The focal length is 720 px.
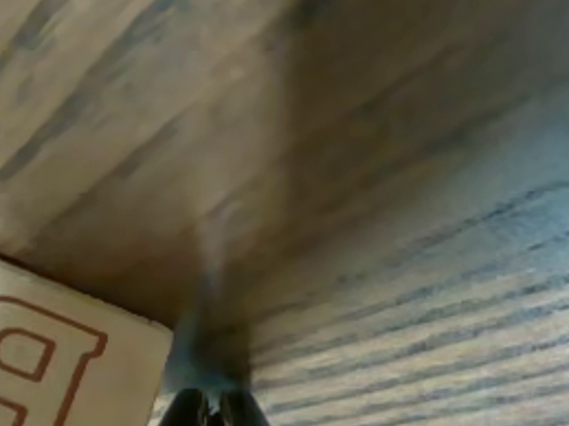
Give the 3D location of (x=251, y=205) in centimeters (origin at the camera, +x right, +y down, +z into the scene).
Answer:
(-0.3, -0.1, 6.7)

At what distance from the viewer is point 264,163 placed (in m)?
0.063

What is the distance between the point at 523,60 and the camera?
5.1 centimetres

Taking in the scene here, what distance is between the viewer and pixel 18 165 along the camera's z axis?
6.8 cm

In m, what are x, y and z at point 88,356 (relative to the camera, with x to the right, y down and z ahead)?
(-0.022, 0.016, 0.080)

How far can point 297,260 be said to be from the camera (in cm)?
7.2

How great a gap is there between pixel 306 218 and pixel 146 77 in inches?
0.79

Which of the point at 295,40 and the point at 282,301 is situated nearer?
the point at 295,40

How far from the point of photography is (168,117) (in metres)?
0.060

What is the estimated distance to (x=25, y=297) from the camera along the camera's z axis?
0.080 m

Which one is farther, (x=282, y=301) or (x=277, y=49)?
(x=282, y=301)

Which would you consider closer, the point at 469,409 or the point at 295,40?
the point at 295,40

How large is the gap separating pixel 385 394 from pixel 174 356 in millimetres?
26

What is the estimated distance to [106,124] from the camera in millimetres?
62

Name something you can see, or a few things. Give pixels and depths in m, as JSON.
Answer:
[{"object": "table", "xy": [565, 104], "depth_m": 0.053}]

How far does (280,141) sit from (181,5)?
0.015m

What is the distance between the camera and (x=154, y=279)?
0.260 feet

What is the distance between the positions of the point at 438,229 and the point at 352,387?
32 mm
